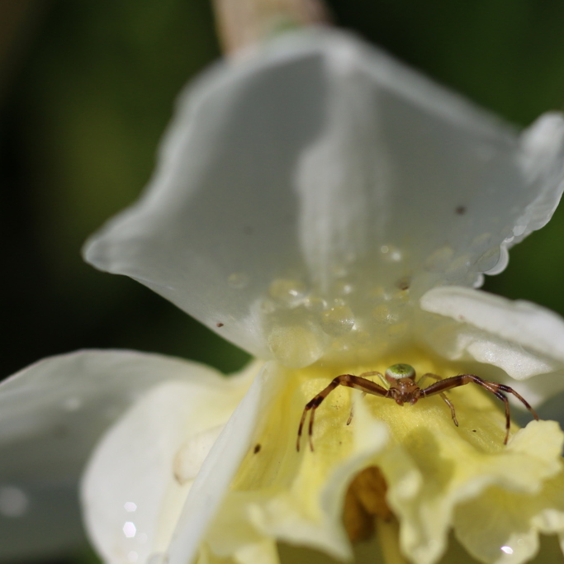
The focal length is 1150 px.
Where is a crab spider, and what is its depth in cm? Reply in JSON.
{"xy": [406, 392], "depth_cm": 7.9}
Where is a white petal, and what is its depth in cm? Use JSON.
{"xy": [329, 196], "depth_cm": 6.8}
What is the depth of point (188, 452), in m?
0.08
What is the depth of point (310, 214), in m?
0.07
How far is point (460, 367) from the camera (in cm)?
8.4
